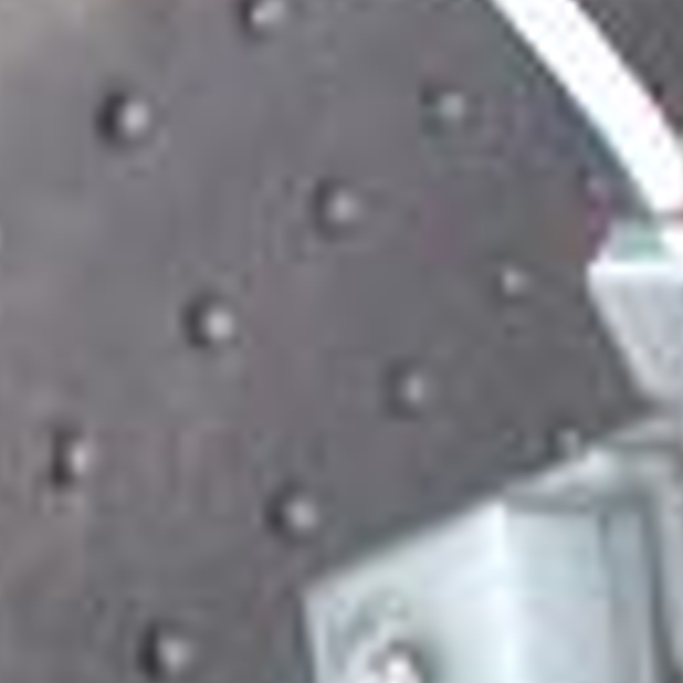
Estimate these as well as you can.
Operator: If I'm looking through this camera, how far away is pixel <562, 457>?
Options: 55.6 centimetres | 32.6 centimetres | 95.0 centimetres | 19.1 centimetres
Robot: 19.1 centimetres
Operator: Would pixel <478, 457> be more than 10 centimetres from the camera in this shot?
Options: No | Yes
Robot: Yes
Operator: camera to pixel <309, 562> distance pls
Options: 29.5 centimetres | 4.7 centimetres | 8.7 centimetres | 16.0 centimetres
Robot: 16.0 centimetres
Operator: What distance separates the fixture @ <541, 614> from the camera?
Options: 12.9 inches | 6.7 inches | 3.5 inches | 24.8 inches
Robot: 6.7 inches
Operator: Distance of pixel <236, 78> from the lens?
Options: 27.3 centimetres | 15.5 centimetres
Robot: 15.5 centimetres
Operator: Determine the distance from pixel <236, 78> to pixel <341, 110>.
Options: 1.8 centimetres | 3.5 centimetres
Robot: 1.8 centimetres
